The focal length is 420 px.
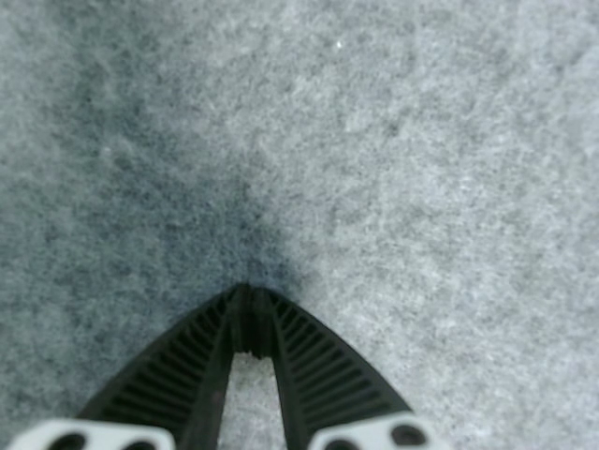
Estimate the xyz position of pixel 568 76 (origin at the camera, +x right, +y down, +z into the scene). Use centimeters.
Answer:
(8.1, -4.2, 12.5)

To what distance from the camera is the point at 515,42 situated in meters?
0.124

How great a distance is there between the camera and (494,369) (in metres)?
0.132

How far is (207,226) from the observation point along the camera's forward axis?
0.425 feet

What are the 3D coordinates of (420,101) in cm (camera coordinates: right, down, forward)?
(3.8, -3.5, 12.6)

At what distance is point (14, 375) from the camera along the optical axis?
0.130 metres

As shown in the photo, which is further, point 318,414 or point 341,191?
point 341,191

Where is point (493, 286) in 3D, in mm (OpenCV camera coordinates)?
(61, 20, 130)

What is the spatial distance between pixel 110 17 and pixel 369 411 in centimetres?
12.4

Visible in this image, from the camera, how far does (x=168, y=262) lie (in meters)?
0.130

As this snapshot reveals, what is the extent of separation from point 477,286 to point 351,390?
0.063m

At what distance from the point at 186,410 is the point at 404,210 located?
81 millimetres

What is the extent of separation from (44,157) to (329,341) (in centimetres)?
9.8

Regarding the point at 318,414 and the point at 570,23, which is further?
the point at 570,23

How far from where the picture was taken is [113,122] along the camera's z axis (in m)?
0.127

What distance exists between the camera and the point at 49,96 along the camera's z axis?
12.5 cm

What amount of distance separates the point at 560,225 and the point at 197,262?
0.110 meters

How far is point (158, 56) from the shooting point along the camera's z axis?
0.411ft

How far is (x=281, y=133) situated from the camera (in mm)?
127

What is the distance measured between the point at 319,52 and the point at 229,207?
5.3 cm
